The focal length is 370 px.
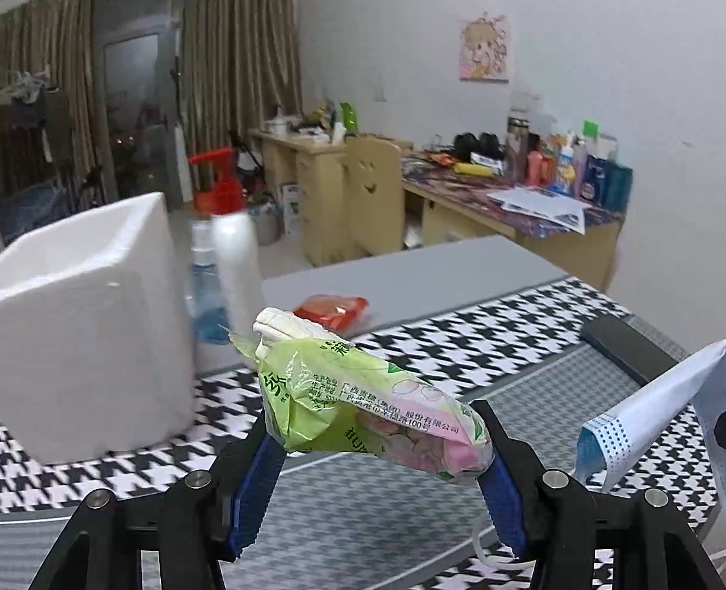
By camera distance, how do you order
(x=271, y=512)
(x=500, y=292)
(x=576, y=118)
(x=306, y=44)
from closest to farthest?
(x=271, y=512) → (x=500, y=292) → (x=576, y=118) → (x=306, y=44)

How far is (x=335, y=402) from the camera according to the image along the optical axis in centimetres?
8.2

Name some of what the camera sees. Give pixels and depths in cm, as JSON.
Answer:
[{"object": "white foam box", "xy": [70, 327], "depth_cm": 17.1}, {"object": "mask", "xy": [670, 404], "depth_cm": 9.5}, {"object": "red packet", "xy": [332, 309], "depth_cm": 38.0}, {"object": "red-pump lotion bottle", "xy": [237, 267], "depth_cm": 28.0}]

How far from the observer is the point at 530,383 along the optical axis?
315mm

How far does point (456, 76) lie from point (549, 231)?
114.4 cm

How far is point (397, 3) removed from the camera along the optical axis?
1.607 meters

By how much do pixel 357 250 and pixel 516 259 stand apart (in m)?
1.023

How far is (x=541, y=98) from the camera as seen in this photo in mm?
1090

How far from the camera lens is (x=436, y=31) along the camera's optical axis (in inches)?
56.58

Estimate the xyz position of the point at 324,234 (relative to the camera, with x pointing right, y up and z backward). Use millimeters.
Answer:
(-200, 315, -1875)

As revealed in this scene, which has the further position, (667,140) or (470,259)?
(667,140)

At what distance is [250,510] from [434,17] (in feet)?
6.560

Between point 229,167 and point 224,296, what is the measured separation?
0.353ft

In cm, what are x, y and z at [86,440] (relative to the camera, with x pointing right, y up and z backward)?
(-22.2, -11.1, -21.3)

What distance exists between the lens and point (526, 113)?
3.836 feet

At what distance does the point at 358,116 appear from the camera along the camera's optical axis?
2373 millimetres

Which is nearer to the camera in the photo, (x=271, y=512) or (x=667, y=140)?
(x=271, y=512)

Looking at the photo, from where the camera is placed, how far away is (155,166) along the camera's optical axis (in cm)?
314.4
